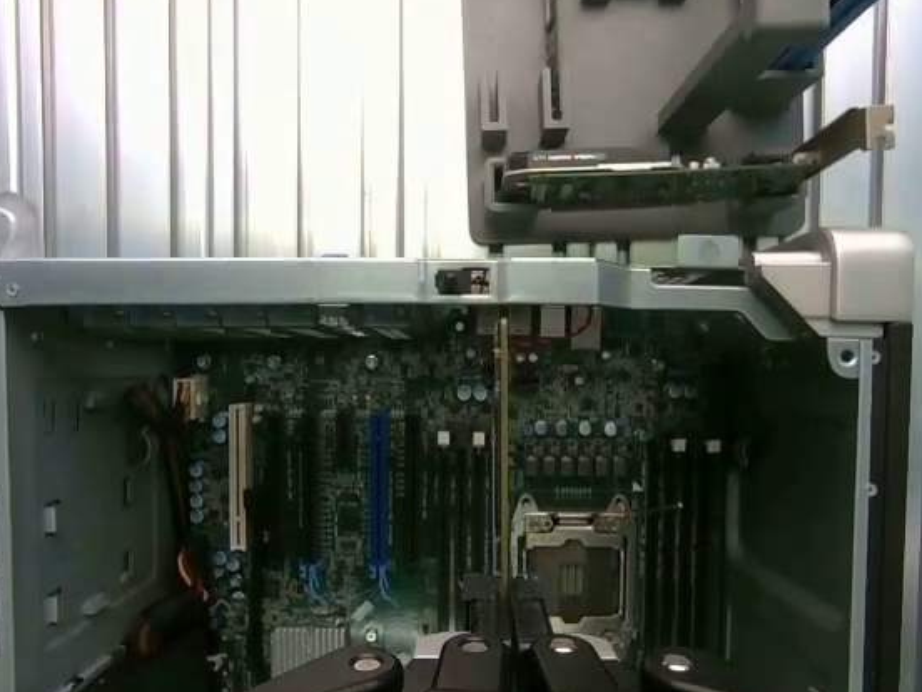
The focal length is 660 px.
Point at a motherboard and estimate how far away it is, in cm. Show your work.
Position in the image: (346, 503)
Edges: (190, 518), (718, 468)
Span in the image = sqrt((718 - 190)^2 + (518 - 468)^2) = 530 px
True span ≈ 31.6 cm
Depth = focal length * true span / span in the image = 660 * 31.6 / 530 = 39.4 cm
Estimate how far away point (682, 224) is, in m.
0.405
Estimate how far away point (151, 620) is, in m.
0.329
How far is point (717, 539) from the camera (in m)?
0.397
